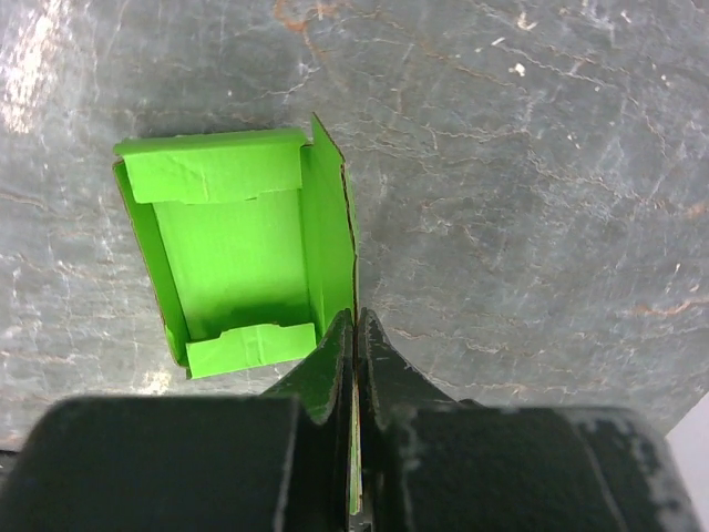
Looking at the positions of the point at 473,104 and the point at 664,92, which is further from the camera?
the point at 664,92

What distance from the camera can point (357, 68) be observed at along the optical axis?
0.226m

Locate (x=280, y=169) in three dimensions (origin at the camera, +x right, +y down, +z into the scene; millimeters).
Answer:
(-36, -44, 195)

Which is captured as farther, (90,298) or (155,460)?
(90,298)

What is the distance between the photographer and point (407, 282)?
300mm

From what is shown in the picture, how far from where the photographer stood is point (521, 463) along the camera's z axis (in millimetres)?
32

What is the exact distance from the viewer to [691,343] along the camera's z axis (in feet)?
1.520

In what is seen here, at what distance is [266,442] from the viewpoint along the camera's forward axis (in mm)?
34

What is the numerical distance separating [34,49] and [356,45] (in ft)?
0.466

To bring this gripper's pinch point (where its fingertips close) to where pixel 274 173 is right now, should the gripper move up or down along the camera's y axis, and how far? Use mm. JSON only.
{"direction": "up", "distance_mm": 61}

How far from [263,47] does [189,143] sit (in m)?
0.063

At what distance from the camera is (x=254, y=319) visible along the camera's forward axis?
0.853 feet

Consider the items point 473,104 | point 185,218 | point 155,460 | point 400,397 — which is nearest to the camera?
point 155,460

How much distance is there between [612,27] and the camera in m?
0.262

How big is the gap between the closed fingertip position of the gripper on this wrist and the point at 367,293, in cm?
14.4

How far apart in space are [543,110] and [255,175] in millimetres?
190

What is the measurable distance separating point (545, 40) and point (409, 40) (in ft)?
0.286

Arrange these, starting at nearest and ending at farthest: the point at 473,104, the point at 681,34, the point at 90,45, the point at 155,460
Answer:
the point at 155,460, the point at 90,45, the point at 473,104, the point at 681,34

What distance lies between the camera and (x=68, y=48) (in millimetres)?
184

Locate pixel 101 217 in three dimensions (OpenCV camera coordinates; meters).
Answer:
(-0.132, -0.025, 0.219)

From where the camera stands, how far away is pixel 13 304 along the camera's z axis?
0.735 ft

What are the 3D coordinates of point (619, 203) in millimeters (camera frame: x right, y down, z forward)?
(199, -49, 332)

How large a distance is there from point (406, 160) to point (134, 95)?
5.72 inches

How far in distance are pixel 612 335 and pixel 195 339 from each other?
36.9cm

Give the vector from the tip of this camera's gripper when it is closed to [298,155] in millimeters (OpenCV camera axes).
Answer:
(-26, -69, 46)

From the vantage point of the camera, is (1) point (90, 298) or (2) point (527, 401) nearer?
(1) point (90, 298)

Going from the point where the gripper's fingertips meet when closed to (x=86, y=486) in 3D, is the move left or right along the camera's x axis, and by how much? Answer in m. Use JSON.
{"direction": "left", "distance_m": 0.017}
